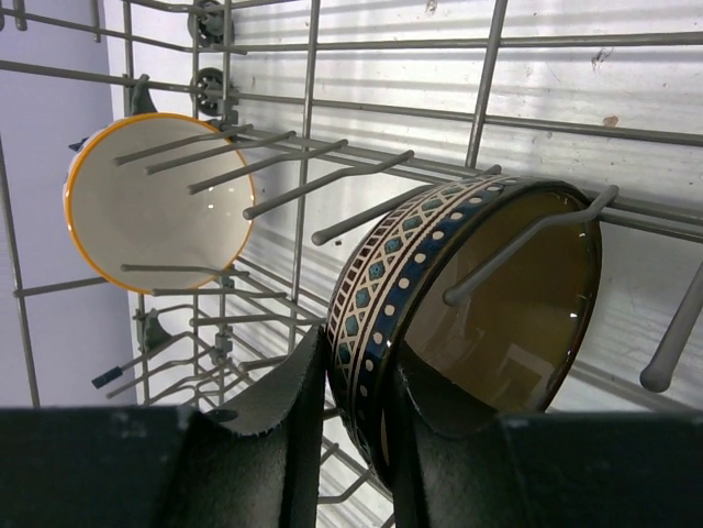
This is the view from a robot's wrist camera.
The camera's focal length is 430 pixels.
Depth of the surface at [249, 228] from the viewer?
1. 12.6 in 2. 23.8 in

1. 12.6 in

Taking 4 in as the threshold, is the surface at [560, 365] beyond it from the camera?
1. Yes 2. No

1. Yes

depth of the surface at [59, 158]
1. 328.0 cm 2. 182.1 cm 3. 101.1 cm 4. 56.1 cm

4. 56.1 cm

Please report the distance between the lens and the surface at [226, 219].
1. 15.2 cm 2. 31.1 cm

2. 31.1 cm

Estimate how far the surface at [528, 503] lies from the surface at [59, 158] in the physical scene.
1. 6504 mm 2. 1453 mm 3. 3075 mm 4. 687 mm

4. 687 mm

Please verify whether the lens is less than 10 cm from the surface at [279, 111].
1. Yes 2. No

2. No

